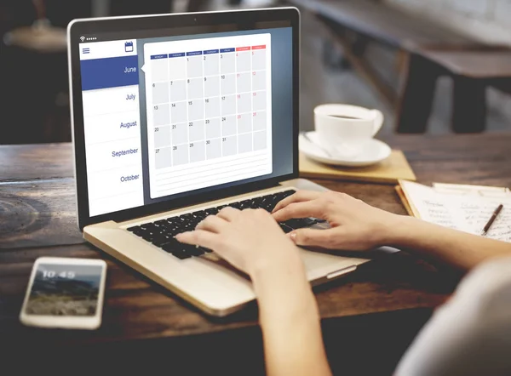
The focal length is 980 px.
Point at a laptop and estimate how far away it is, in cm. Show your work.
Position in the image: (187, 140)
Endpoints: (172, 15), (210, 314)
Apparent size = √((210 − 172)² + (314 − 15)²) = 301 px
Actual size ≈ 34.4 cm
Distance = focal length × actual size / apparent size = 980 × 34.4 / 301 = 112.0 cm
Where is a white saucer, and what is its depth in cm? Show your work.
Position in the image: (357, 160)
Endpoints: (299, 148), (389, 155)
Apparent size = √((389 − 299)² + (155 − 148)²) = 90 px
Actual size ≈ 12.7 cm
Distance = focal length × actual size / apparent size = 980 × 12.7 / 90 = 138.3 cm
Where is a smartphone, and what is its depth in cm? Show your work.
Position in the image: (65, 293)
Endpoints: (21, 310), (106, 277)
Apparent size = √((106 − 21)² + (310 − 277)²) = 91 px
Actual size ≈ 8.9 cm
Distance = focal length × actual size / apparent size = 980 × 8.9 / 91 = 95.8 cm
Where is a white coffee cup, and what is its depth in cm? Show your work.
Position in the image: (346, 128)
Endpoints: (316, 130), (382, 124)
Apparent size = √((382 − 316)² + (130 − 124)²) = 66 px
Actual size ≈ 9.2 cm
Distance = focal length × actual size / apparent size = 980 × 9.2 / 66 = 136.6 cm
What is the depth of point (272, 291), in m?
0.95
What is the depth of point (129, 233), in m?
1.07
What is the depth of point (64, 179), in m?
1.26
